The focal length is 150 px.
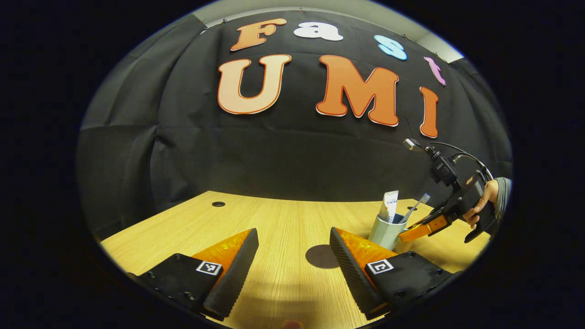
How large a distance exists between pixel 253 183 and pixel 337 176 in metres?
0.355

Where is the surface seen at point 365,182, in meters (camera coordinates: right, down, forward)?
(0.332, 0.072, 0.612)

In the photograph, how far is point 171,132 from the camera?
456mm

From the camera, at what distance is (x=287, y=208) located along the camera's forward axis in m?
0.568

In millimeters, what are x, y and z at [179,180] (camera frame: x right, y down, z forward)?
(-531, 64, 528)

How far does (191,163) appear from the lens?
54.3 cm

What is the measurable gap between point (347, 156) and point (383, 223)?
370 mm

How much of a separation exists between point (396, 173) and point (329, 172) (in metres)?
0.360

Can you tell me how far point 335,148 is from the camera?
0.561 meters

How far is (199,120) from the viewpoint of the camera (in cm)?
50.8

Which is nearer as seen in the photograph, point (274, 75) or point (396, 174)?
point (274, 75)

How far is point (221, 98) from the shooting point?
0.485m

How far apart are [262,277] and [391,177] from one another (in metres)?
0.702

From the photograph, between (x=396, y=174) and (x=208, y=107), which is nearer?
(x=208, y=107)

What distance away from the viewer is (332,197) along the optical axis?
2.075ft

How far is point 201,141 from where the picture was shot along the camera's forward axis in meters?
0.538

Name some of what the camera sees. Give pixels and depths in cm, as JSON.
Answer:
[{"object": "cup", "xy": [385, 231], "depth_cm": 24.8}, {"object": "coaster", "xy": [320, 256], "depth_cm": 29.5}]
